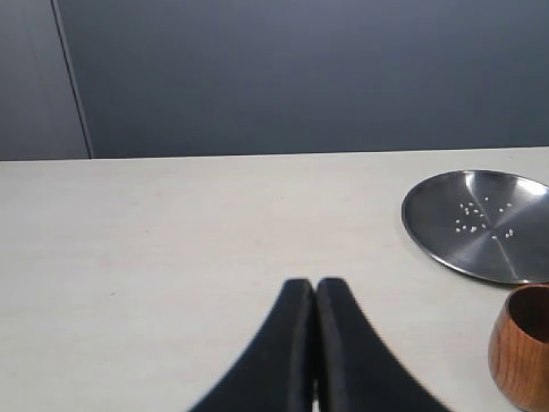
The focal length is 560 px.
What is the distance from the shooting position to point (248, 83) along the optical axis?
100.2 cm

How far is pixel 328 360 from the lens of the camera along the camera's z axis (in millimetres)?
87

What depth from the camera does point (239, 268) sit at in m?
0.576

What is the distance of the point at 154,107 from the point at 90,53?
141 mm

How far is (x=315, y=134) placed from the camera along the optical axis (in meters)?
1.055

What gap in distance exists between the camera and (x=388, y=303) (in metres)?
0.523

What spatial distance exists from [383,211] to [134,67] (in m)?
0.576

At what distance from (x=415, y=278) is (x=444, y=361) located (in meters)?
0.102

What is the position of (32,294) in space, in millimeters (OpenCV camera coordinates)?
(-231, 84, 561)

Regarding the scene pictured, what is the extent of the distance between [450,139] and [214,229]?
59.5 cm

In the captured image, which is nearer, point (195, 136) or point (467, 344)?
point (467, 344)

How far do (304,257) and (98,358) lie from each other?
0.708 ft

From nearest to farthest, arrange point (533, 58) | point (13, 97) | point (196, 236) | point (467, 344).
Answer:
point (467, 344)
point (196, 236)
point (533, 58)
point (13, 97)

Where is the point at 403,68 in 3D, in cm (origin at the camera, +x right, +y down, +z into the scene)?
(22.8, -24.3, 96.5)

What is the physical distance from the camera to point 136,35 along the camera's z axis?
0.969 m

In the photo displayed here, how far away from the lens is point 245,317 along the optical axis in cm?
51.8

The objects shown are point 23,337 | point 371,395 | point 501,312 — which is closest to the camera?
point 371,395

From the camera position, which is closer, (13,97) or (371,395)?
(371,395)

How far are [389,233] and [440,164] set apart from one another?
179 mm

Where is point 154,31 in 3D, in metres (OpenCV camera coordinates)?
(-0.205, -0.301, 0.961)

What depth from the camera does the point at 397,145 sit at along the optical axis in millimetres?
1060

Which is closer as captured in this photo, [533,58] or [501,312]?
[501,312]

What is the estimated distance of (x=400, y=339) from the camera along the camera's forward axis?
0.486m
